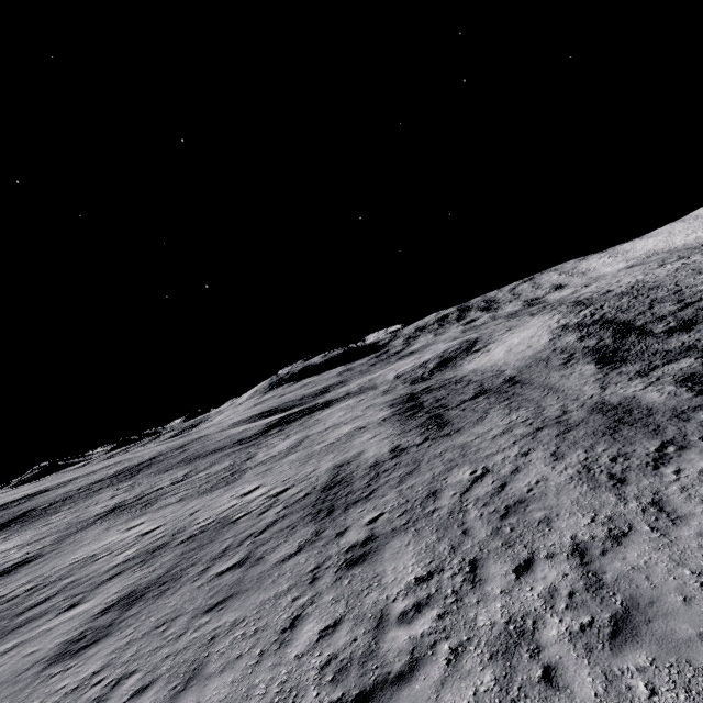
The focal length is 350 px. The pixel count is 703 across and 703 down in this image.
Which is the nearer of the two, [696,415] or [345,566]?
[345,566]

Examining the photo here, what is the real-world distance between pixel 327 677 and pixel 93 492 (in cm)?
4331

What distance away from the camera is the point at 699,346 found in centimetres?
1908

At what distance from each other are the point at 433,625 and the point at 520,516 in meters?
3.78

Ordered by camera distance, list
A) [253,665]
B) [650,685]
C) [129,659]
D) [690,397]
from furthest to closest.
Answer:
[690,397] → [129,659] → [253,665] → [650,685]

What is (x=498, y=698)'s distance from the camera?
4805mm

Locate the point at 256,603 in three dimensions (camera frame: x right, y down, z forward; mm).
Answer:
(-2433, 6455, 9000)

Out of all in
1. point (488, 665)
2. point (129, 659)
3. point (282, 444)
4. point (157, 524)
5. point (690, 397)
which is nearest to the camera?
point (488, 665)

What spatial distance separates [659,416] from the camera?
11.9 meters

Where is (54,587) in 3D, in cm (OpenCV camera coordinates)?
(-1321, 1048, 1563)

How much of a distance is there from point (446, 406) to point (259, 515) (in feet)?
45.0

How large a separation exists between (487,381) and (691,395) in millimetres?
14615

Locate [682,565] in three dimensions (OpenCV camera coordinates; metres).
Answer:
(5.56, 3.59, 5.91)

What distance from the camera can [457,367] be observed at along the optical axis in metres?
42.0

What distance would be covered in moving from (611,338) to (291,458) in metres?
25.2

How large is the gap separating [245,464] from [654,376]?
26291 mm

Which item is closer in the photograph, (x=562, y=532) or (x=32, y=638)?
(x=562, y=532)

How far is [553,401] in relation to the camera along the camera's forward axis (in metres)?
17.8

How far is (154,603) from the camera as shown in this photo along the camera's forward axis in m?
10.9

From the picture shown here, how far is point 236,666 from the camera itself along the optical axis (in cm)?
703

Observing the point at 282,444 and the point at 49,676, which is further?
the point at 282,444

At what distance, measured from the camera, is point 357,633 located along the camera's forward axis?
6809 mm

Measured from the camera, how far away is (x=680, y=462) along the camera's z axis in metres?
8.84
